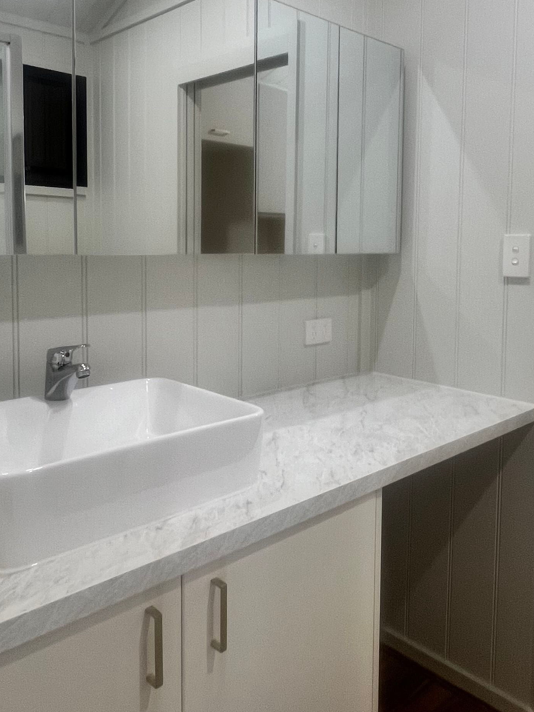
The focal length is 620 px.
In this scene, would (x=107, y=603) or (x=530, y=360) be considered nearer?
(x=107, y=603)

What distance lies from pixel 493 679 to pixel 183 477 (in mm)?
1385

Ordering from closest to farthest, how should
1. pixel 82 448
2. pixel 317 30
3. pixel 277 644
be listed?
pixel 277 644
pixel 82 448
pixel 317 30

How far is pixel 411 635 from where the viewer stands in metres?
2.16

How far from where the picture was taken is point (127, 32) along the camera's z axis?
130cm

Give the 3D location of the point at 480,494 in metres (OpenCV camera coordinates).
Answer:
(0.63, 0.39, 1.86)

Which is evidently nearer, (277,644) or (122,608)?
(122,608)

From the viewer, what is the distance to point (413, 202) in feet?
6.25

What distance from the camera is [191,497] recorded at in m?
1.09

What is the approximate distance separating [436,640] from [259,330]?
1.15 metres

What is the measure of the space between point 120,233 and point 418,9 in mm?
1216

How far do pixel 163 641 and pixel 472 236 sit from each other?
133cm

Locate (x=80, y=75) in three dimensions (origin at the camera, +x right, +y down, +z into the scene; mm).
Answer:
(-387, -593, 1245)

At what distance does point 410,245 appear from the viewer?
6.37 feet

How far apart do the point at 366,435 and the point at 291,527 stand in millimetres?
406

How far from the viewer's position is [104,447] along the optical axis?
144cm

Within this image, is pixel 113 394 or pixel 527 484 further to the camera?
pixel 527 484

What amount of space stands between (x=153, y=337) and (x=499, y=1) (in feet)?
4.34

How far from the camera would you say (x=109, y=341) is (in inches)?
59.2

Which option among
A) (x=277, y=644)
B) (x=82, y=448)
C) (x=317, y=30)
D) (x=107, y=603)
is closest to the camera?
(x=107, y=603)

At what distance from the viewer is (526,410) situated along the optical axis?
1.64 meters

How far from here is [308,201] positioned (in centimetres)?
169

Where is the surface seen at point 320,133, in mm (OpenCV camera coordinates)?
(157, -645, 1688)
